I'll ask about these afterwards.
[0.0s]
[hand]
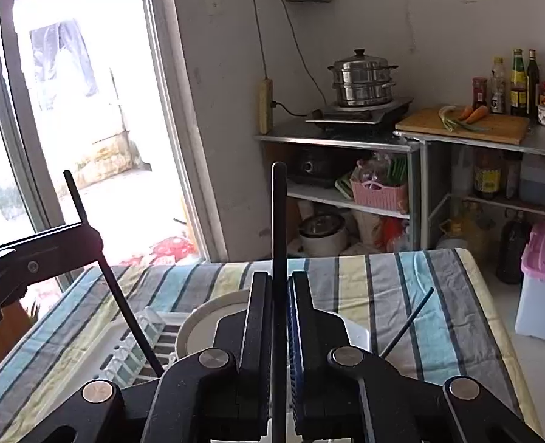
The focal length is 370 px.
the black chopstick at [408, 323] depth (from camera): 0.46 m
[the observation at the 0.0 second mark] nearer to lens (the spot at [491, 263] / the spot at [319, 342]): The spot at [319, 342]
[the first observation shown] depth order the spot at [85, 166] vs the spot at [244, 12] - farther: The spot at [85, 166]
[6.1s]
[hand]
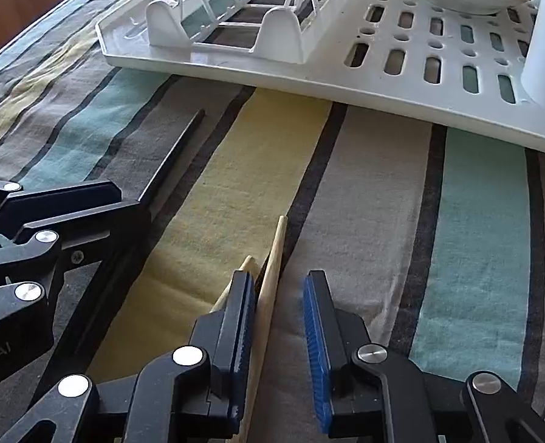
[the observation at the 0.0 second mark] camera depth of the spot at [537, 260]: 1.04 m
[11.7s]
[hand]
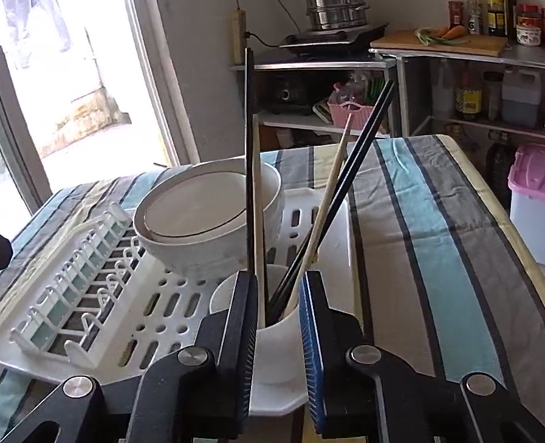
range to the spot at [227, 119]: 1.59 m
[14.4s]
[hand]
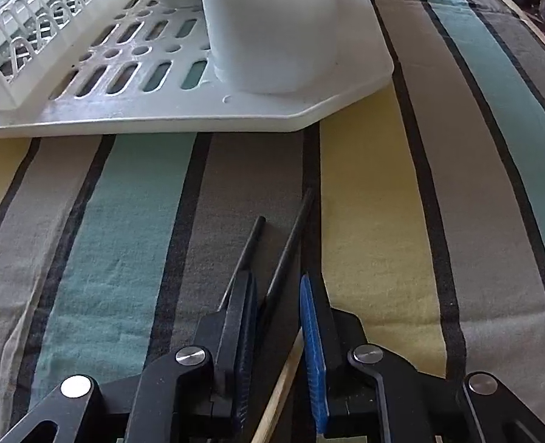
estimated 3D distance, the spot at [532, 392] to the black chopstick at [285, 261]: 0.11 m
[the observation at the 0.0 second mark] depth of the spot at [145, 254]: 2.19 m
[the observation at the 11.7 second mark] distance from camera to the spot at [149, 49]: 1.31 m
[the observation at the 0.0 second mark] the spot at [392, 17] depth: 1.42 m
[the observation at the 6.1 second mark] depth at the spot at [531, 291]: 0.12 m
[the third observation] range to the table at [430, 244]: 0.36 m
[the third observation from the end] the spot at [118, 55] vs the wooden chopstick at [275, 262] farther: The spot at [118, 55]
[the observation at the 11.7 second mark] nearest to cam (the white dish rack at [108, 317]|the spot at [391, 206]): The white dish rack at [108, 317]
